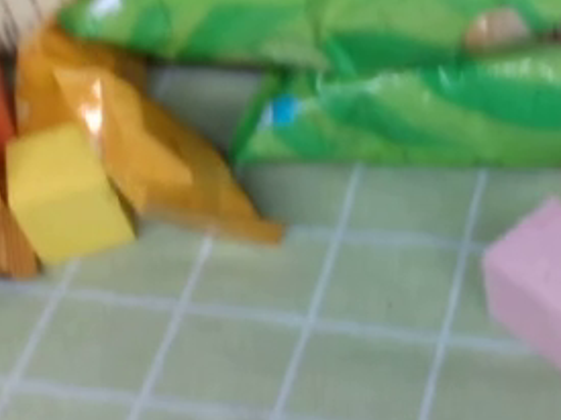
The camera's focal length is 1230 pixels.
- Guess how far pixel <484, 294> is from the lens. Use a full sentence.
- Seen from the camera, pixel <484, 294> lies at a depth of 0.422 m.
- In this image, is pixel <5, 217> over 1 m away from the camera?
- no
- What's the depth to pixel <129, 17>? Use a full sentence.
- From the viewpoint of this photo, pixel <129, 17> is 0.429 m away.
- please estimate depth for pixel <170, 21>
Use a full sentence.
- Measured from the camera, pixel <170, 21> is 0.429 m away.
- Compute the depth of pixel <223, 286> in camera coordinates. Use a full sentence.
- Pixel <223, 286> lies at roughly 0.447 m from the camera.
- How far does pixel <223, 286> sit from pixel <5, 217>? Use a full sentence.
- Pixel <223, 286> lies at a distance from pixel <5, 217> of about 0.083 m.
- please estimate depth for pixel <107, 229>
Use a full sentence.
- Looking through the camera, pixel <107, 229> is about 0.461 m away.
